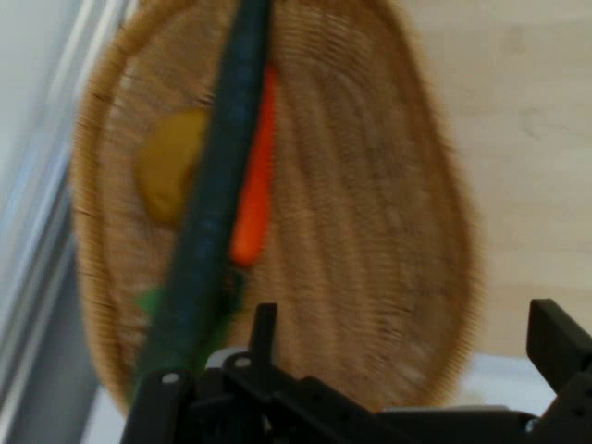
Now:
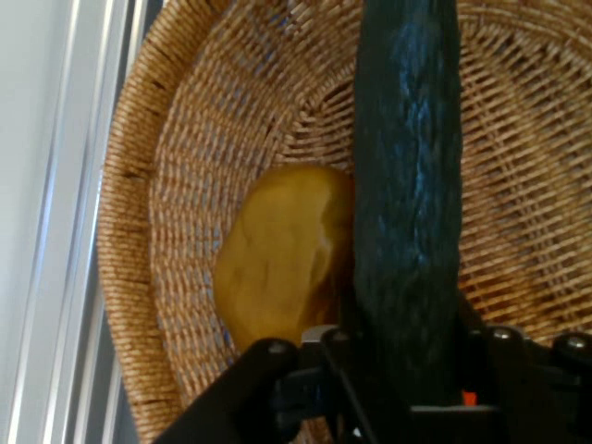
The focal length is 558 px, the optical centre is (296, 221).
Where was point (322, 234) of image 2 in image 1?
[195, 141]
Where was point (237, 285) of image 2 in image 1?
[145, 164]
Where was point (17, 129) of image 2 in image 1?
[25, 81]
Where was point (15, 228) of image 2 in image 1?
[8, 144]
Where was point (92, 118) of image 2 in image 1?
[77, 82]
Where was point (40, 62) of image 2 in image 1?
[50, 42]
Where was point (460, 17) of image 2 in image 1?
[295, 51]
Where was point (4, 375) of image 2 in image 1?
out of view
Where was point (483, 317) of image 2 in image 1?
[277, 206]
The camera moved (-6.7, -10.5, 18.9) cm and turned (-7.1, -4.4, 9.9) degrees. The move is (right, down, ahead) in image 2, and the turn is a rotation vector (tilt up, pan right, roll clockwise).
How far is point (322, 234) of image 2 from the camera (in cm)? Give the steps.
In image 1: (195, 141)
Lens distortion: small
With the camera's turn undone = (195, 141) rotated by (7.1, 4.4, -9.9) degrees = (218, 86)
Disparity in y = 86 - 234 = -148 px
Pixels from centre = 86 - 221 = -135 px
Depth = (focal length × move down - pixels from centre × move ahead) / disparity = (558 × (-10.5) - (-135) × 18.9) / (-148) = (-5859 - (-2551.5)) / (-148) = -3307.5 / (-148) = 22.3 cm
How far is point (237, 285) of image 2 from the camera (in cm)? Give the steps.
In image 1: (145, 164)
Lens distortion: small
With the camera's turn undone = (145, 164) rotated by (7.1, 4.4, -9.9) degrees = (174, 118)
Disparity in y = 118 - 285 = -167 px
Pixels from centre = 118 - 221 = -103 px
Depth = (focal length × move down - pixels from centre × move ahead) / disparity = (558 × (-10.5) - (-103) × 18.9) / (-167) = (-5859 - (-1946.7)) / (-167) = -3912.3 / (-167) = 23.4 cm
